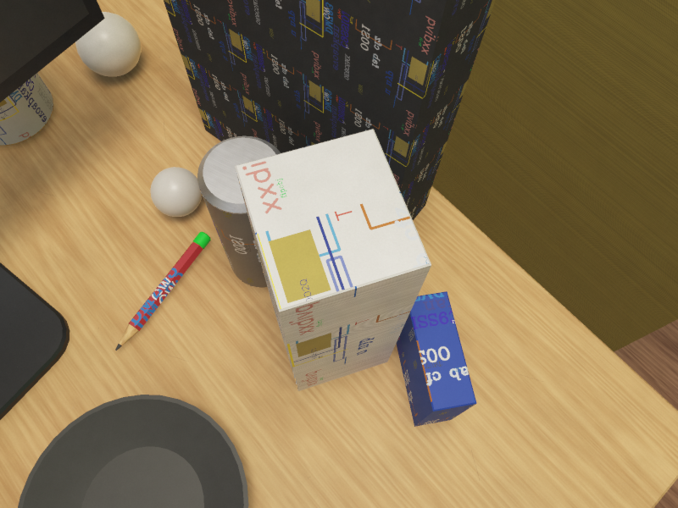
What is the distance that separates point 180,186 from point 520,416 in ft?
1.002

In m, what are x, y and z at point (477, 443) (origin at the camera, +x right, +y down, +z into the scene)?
(0.098, 0.134, 0.406)

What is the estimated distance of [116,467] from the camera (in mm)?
391

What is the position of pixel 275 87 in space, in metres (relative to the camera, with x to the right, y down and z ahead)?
(-0.041, -0.106, 0.366)

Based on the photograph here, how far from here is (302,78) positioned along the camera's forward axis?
0.336 meters

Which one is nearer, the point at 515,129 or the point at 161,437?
the point at 161,437

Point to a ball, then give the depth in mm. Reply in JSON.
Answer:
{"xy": [175, 191], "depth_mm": 439}

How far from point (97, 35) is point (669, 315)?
0.837 meters

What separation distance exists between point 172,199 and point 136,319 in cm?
9.5

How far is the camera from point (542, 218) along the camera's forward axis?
943 millimetres

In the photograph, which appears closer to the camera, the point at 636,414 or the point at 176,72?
the point at 636,414

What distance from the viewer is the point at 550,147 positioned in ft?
2.702

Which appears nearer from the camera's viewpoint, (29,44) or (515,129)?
(29,44)

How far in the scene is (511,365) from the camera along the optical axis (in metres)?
0.429

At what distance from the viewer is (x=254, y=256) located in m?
0.387

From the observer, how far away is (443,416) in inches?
14.79

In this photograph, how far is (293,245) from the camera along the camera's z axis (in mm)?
252

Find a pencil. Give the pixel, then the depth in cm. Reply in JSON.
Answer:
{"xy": [164, 287], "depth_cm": 43.6}

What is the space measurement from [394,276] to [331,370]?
0.519ft
